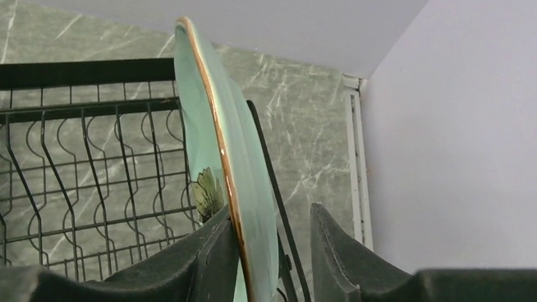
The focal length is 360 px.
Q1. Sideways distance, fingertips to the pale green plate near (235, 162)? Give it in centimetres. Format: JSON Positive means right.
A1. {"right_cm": -1.3}

